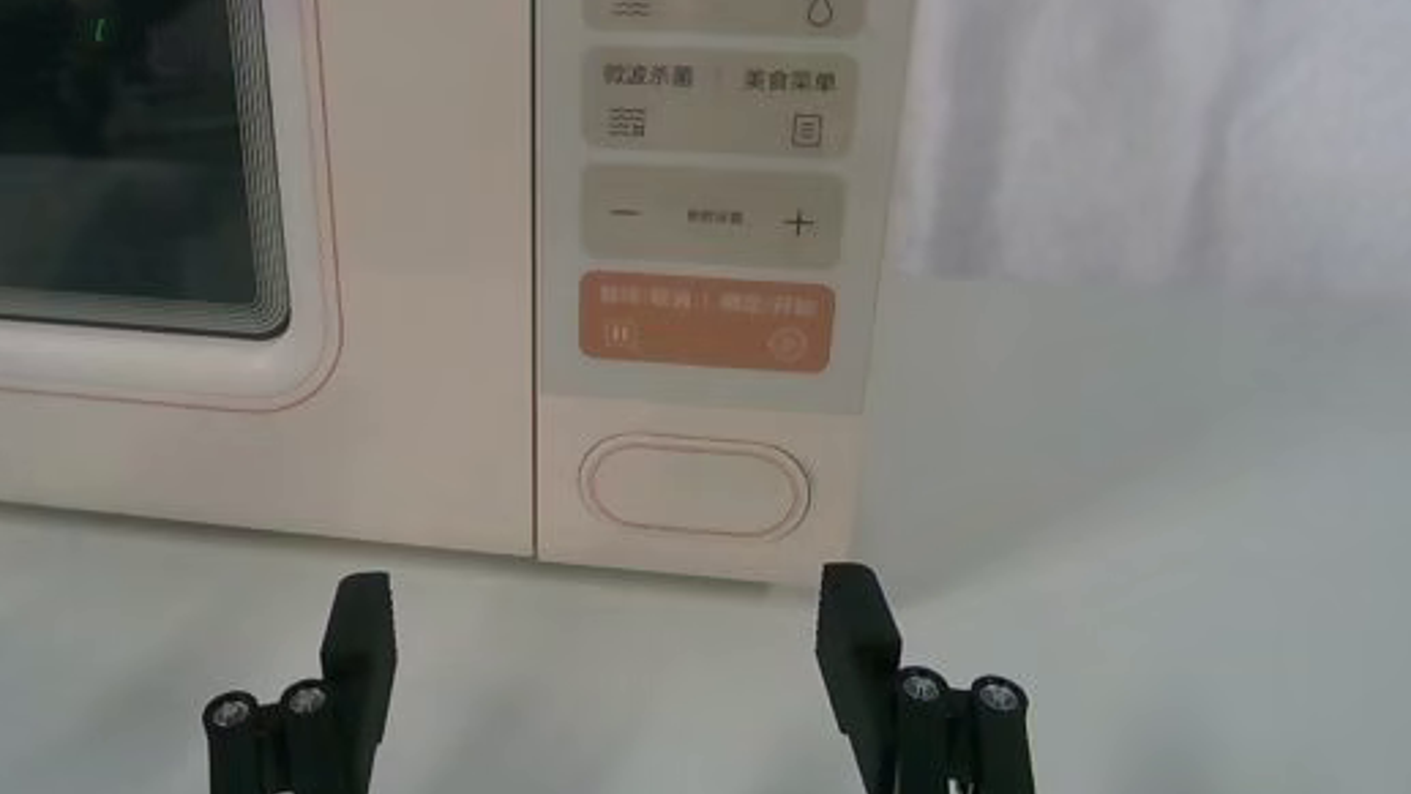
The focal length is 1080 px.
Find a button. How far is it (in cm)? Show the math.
Location: (656, 484)
Edges: (582, 478), (808, 495)
Size in the image = √((808 - 582)² + (495 - 478)²) = 227 px
Real size ≈ 5.6 cm
Depth = focal length · real size / size in the image = 1080 · 5.6 / 227 = 26.6 cm
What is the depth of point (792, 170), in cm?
23.4
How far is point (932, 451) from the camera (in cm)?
36.1
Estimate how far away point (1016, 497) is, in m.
0.34
